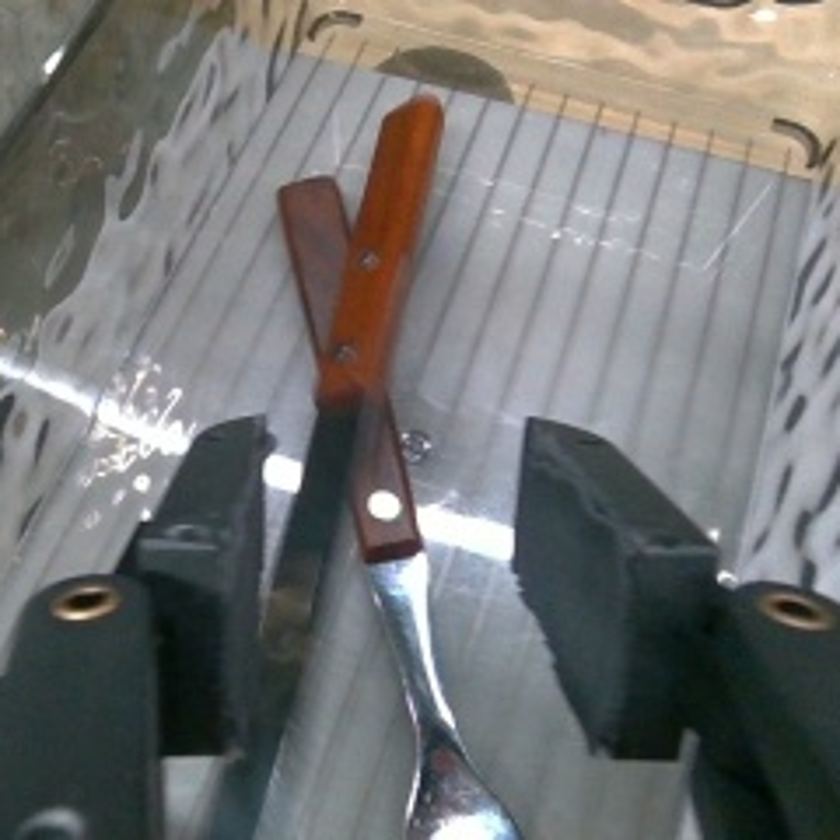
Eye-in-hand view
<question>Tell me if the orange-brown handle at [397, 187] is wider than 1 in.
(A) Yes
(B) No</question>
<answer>B</answer>
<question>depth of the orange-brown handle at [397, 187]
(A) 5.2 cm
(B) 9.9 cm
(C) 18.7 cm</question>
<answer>C</answer>
